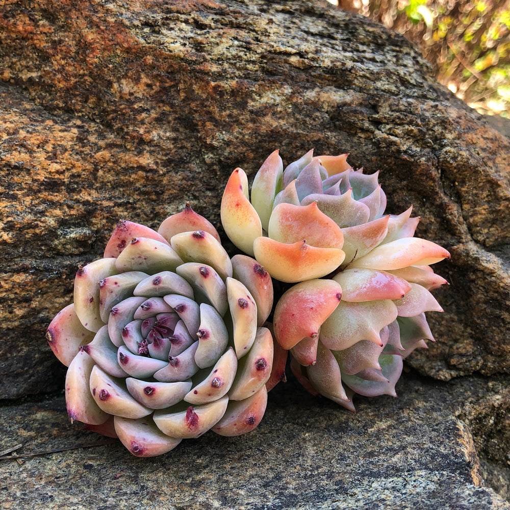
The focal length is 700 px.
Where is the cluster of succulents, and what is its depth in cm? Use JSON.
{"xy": [218, 307], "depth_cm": 21.2}
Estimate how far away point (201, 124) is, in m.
0.26
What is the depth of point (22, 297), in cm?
24.7
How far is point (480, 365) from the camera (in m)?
0.27
